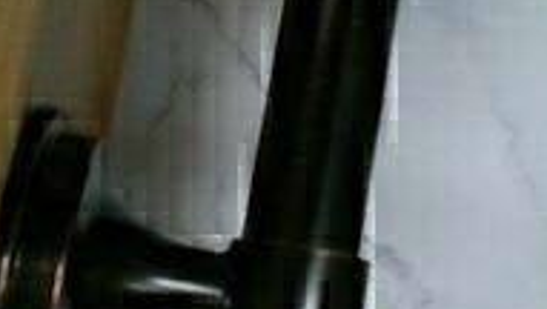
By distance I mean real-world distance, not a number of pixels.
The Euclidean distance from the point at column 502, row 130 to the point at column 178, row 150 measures four inches.
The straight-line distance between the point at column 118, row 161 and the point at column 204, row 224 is one inch.
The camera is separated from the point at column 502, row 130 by ten inches.
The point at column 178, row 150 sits ten inches from the camera.
